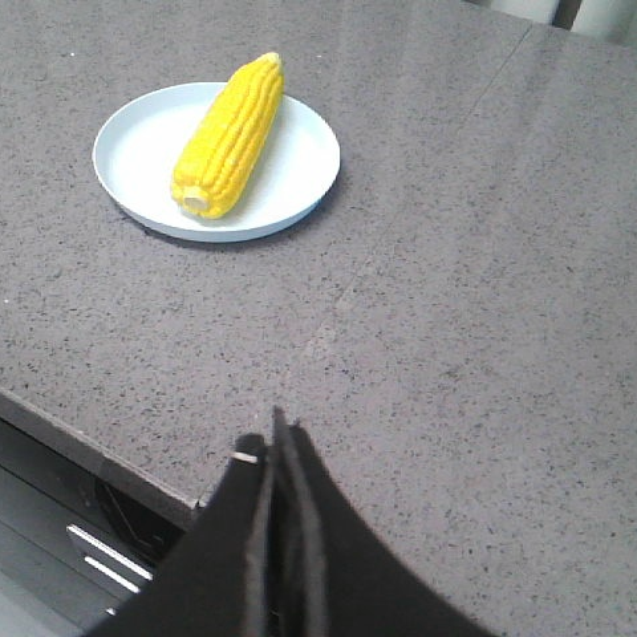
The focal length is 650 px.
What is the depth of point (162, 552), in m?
0.449
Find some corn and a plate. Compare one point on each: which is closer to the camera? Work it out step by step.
Corn: pixel (212, 169), depth ≈ 43.6 cm
Plate: pixel (140, 142), depth ≈ 51.7 cm
Compare the depths: 43.6 < 51.7
Closer: corn
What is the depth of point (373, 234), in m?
0.466
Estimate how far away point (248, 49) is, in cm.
63.1
